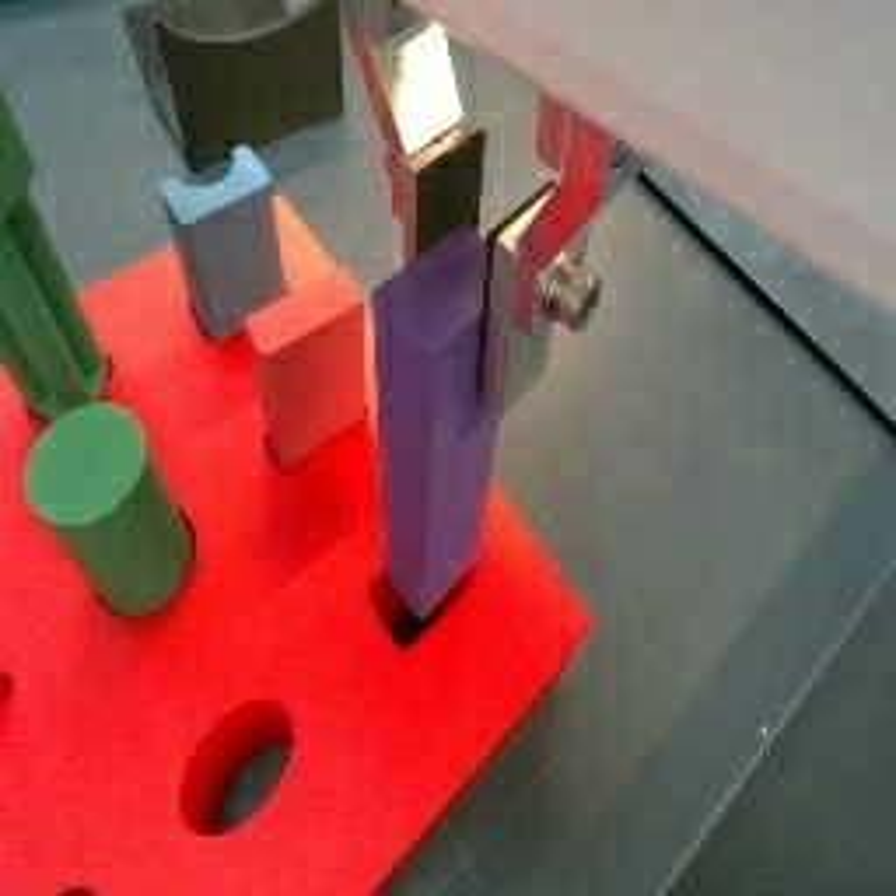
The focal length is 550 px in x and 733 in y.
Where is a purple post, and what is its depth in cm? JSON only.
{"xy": [435, 435], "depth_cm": 14.3}
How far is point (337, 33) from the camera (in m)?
0.38
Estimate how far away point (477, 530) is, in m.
0.20
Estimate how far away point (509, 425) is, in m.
0.30
